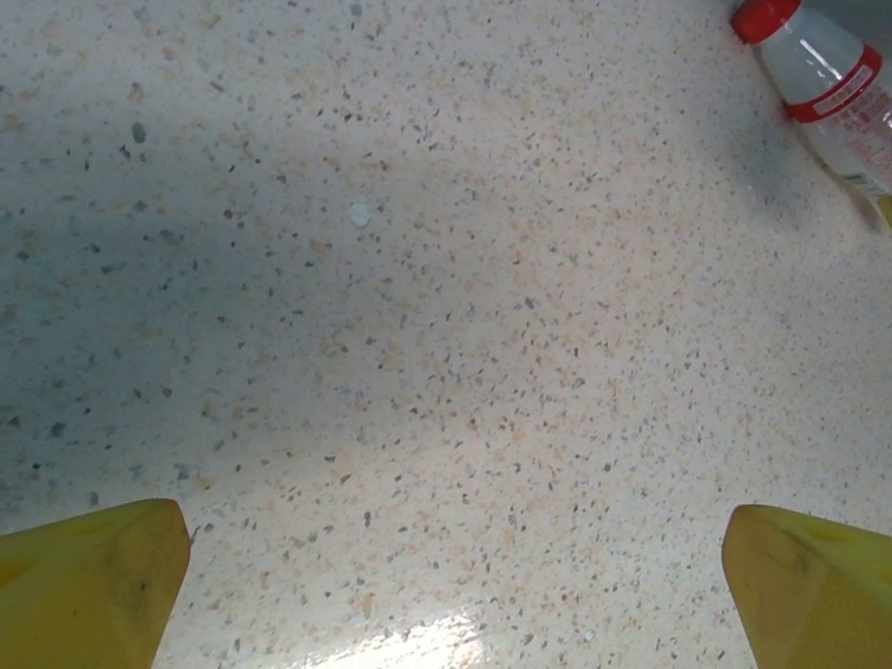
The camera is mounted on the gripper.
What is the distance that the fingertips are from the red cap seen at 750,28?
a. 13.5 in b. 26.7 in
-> a
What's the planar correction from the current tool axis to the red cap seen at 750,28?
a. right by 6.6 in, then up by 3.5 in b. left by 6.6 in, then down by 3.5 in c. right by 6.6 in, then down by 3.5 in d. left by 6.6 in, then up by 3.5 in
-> a
